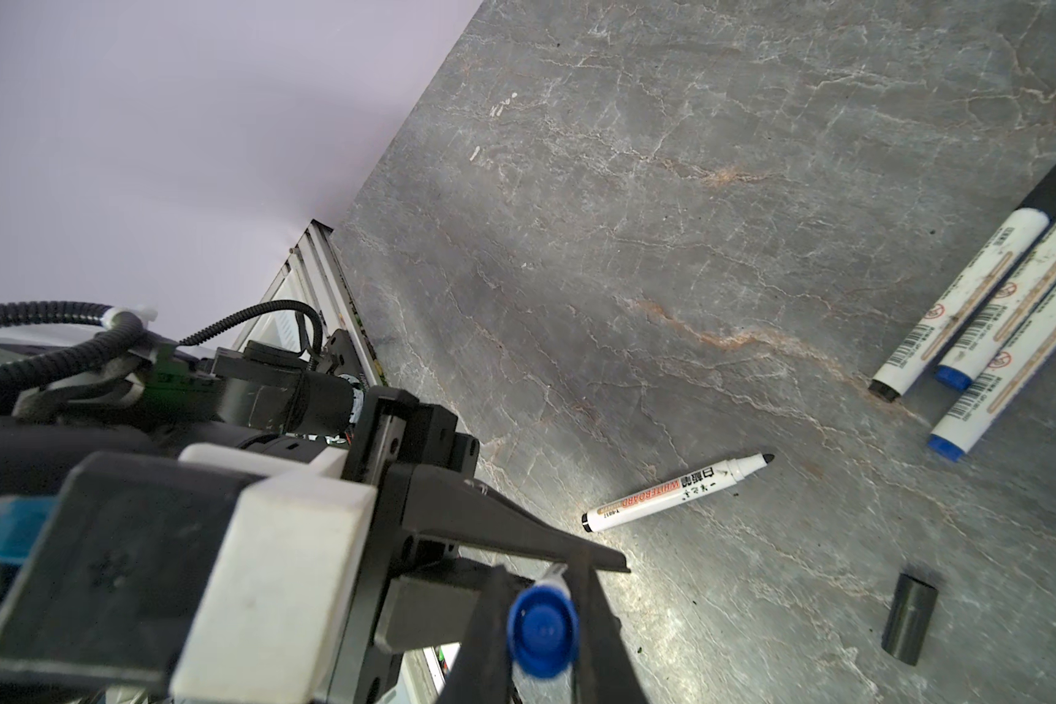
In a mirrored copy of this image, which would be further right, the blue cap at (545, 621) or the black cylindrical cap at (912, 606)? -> the blue cap
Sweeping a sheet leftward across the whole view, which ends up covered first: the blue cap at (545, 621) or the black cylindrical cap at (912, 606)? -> the black cylindrical cap
